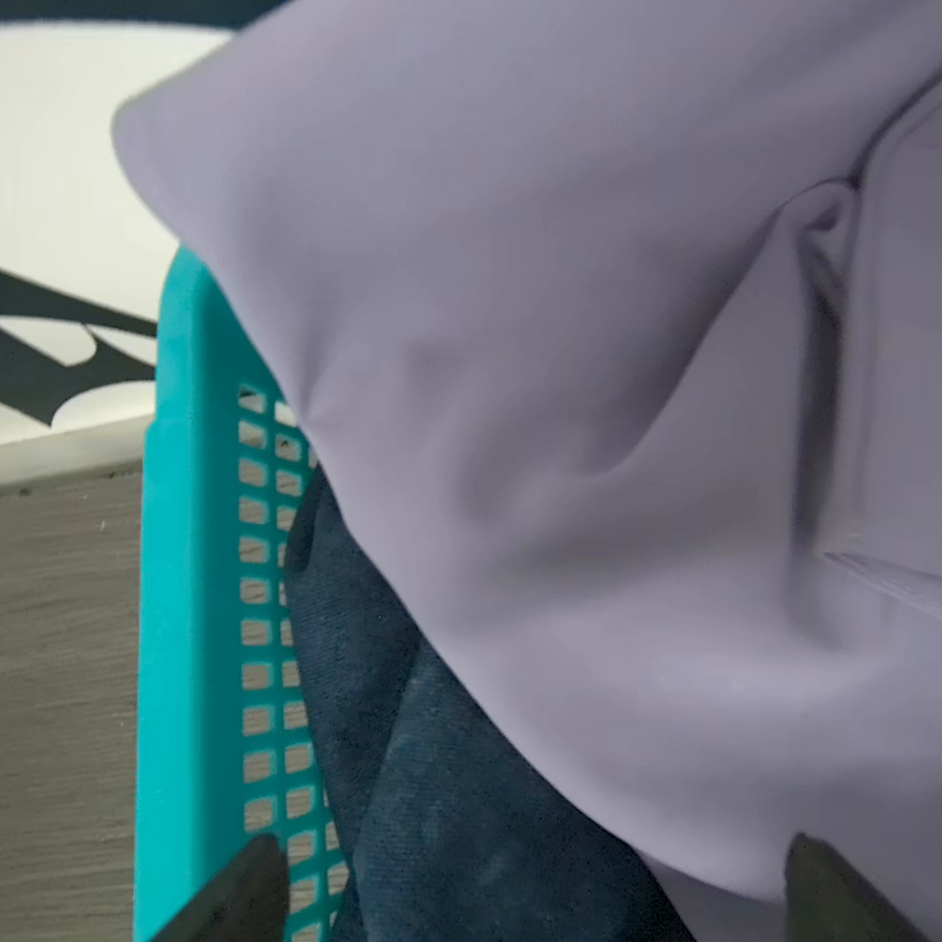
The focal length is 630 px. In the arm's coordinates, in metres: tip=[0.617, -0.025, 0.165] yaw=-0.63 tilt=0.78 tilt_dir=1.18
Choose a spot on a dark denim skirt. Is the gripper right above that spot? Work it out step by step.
Dark denim skirt: at (456, 819)
Where the gripper would land: (595, 804)
Error right in the image ≈ -0.033 m
Error up in the image ≈ -0.003 m
Image right, in the arm's axes = (cos(yaw), sin(yaw)) = (cos(-0.63), sin(-0.63)) = (0.808, -0.589)
Image up, in the arm's axes = (-sin(yaw), cos(yaw)) = (0.589, 0.808)
Move = error right × image right + error up × image up = -0.033 × (0.808, -0.589) + (-0.003) × (0.589, 0.808) = (-0.028, 0.017) m
Target = tip + move = (0.617, -0.025) + (-0.028, 0.017) = (0.589, -0.008) m
Length of the move = √((-0.028)² + 0.017²) = 0.033 m
Lined up (within 0.02 m)? 0.033 ≥ 0.02, so no
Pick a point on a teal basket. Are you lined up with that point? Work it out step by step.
Teal basket: at (183, 524)
Where the gripper would land: (595, 804)
Error right in the image ≈ -0.095 m
Error up in the image ≈ 0.063 m
Image right, in the arm's axes = (cos(yaw), sin(yaw)) = (cos(-0.63), sin(-0.63)) = (0.808, -0.589)
Image up, in the arm's axes = (-sin(yaw), cos(yaw)) = (0.589, 0.808)
Move = error right × image right + error up × image up = -0.095 × (0.808, -0.589) + 0.063 × (0.589, 0.808) = (-0.040, 0.107) m
Target = tip + move = (0.617, -0.025) + (-0.040, 0.107) = (0.577, 0.082) m
Length of the move = √((-0.040)² + 0.107²) = 0.114 m
Lined up (within 0.02 m)? 0.114 ≥ 0.02, so no
